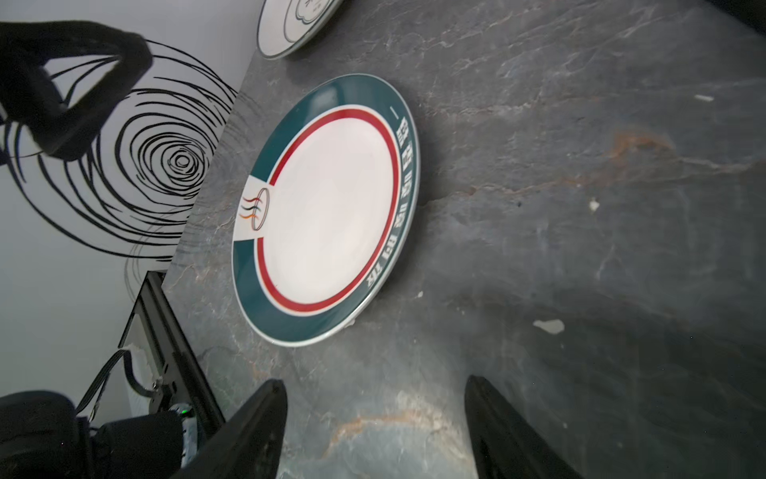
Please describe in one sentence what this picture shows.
The picture shows a teal-rimmed plate with a red ring lying on a grey, stone-patterned surface, with part of another dish at the top, a black spiral design on a pale background at the left, and dark gripper fingers at the bottom.
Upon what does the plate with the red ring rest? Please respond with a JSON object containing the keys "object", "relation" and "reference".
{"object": "plate with the red ring", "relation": "on", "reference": "grey stone-patterned surface"}
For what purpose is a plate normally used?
A plate is normally used for holding and serving food.
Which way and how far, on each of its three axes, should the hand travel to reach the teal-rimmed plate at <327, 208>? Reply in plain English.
Reaching the teal-rimmed plate at <327, 208> means the fingers travel 0.035 metres left, 0.010 metres up and 0.143 metres forward.
